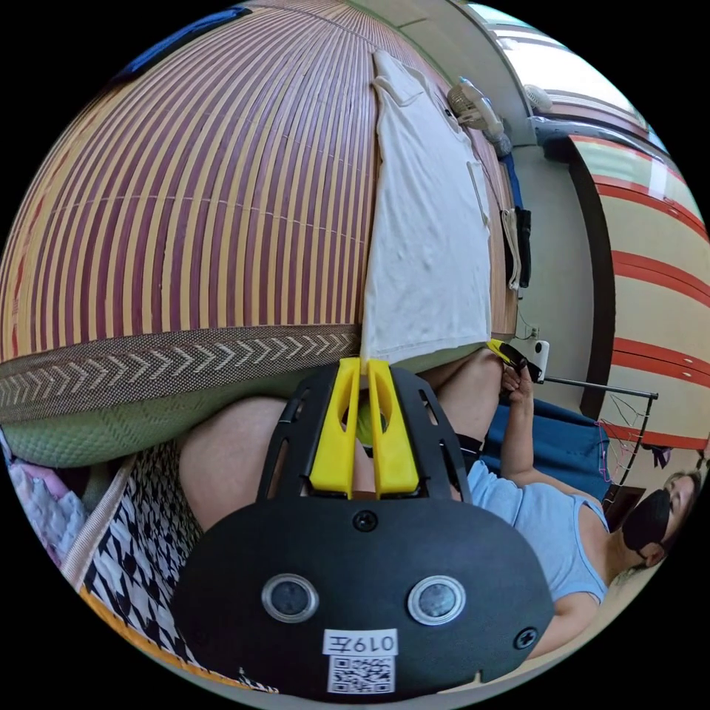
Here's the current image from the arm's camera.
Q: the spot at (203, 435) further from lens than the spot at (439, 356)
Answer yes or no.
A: No
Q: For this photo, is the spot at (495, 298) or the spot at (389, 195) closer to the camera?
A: The spot at (389, 195)
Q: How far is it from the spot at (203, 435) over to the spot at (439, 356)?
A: 47.1 cm
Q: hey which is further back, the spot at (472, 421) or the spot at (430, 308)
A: The spot at (472, 421)
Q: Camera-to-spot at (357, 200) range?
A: 18.4 cm
